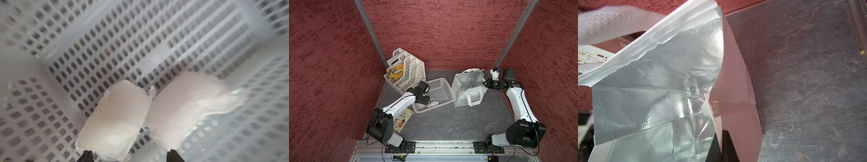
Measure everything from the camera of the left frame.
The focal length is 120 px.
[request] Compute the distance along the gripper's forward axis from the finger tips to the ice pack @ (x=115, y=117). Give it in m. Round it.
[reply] around 0.05 meters
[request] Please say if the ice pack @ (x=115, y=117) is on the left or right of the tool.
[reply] left
